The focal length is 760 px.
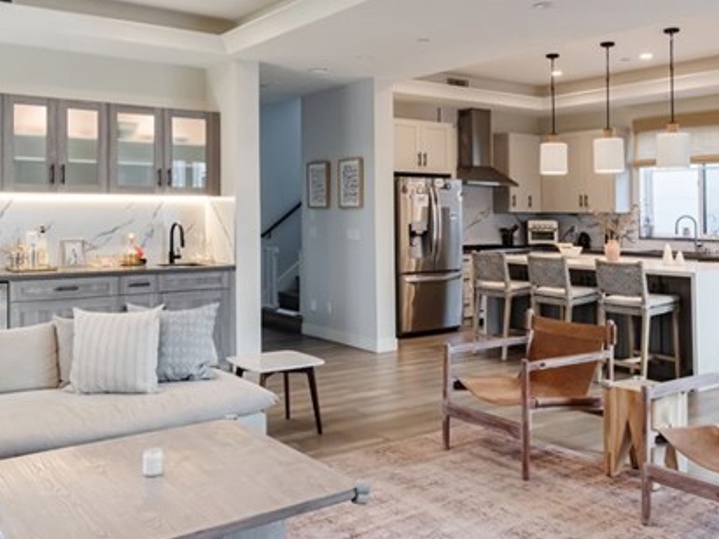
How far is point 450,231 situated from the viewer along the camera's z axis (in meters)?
8.57

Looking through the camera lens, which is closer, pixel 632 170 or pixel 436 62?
pixel 436 62

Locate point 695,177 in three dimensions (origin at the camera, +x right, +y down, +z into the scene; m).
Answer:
(3.96, -1.09, 8.72)

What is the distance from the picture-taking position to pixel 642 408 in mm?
3655

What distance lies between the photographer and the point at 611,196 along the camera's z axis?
9271mm

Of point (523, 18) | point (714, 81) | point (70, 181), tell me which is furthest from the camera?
point (714, 81)

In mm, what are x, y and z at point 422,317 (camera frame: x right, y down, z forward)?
(724, 521, 8494)

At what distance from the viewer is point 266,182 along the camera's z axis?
10542mm

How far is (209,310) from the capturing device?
175 inches

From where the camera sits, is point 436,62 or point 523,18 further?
point 436,62

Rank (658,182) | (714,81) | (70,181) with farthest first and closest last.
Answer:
(658,182) > (714,81) > (70,181)

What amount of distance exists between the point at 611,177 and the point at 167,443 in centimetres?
741

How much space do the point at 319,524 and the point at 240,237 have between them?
3.73 meters

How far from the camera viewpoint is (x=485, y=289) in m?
7.41

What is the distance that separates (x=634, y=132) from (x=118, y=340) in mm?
7027

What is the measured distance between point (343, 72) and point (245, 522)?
548 centimetres

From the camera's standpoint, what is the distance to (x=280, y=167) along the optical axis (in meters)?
10.3

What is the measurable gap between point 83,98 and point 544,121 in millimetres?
6327

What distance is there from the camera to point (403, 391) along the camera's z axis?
19.4 feet

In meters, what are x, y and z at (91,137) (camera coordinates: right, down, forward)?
(-2.16, -1.09, 6.35)

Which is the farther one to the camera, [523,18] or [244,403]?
[523,18]

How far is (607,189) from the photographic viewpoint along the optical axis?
930 centimetres

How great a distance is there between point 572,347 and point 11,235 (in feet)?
14.7
